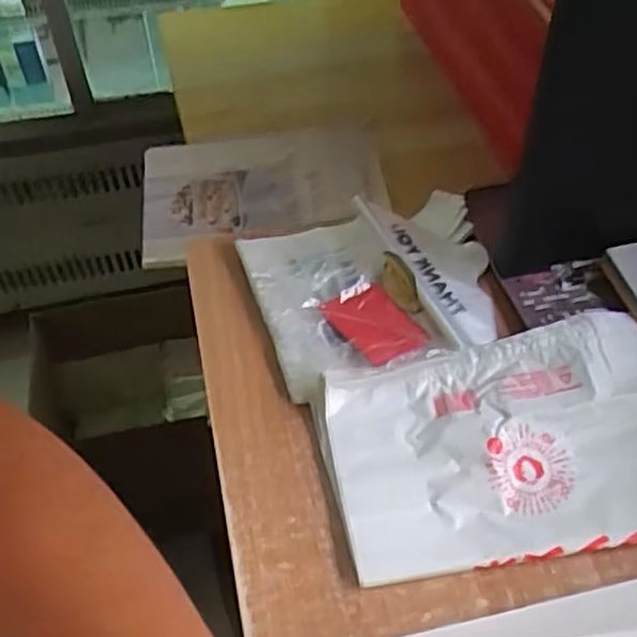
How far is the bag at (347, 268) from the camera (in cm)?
69.2
